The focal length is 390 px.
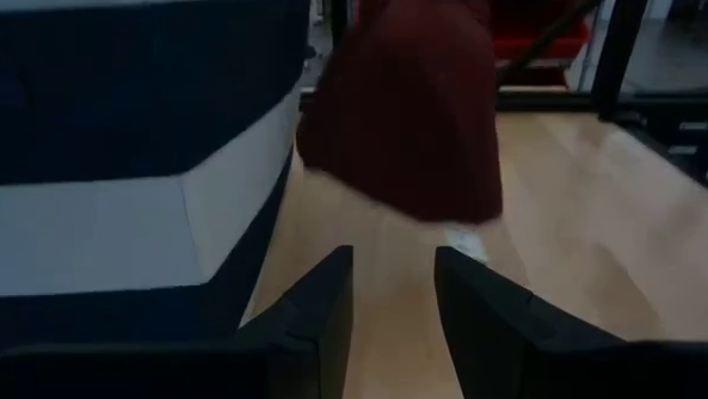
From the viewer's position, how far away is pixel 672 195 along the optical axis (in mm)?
421

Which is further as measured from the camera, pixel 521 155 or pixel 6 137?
pixel 521 155

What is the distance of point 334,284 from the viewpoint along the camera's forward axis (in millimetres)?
80

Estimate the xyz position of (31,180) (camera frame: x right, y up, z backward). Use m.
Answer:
(-0.126, 0.007, -0.152)

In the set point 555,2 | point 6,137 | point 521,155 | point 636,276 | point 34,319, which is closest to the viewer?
point 6,137

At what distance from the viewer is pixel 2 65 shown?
128 mm

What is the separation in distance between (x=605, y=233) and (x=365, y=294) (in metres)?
0.24

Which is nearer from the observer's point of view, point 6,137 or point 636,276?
point 6,137

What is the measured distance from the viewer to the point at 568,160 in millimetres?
510

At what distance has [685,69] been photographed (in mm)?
3289

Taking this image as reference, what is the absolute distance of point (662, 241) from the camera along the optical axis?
0.35 meters

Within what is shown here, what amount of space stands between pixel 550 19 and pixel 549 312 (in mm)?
2170

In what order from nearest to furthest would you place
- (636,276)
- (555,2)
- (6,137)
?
(6,137) → (636,276) → (555,2)

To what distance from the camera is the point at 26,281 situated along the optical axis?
17.6cm

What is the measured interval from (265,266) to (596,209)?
346mm

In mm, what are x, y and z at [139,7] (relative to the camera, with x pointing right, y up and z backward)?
(-69, 62, -125)

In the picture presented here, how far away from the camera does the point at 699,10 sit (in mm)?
4374

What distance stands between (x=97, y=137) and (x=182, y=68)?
0.135ft

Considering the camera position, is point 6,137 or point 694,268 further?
point 694,268

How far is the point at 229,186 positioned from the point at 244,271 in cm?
8.1

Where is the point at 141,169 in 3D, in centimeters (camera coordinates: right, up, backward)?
(-8.6, 1.2, -15.7)

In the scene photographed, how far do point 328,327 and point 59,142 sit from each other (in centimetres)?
13.9

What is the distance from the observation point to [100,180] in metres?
0.16
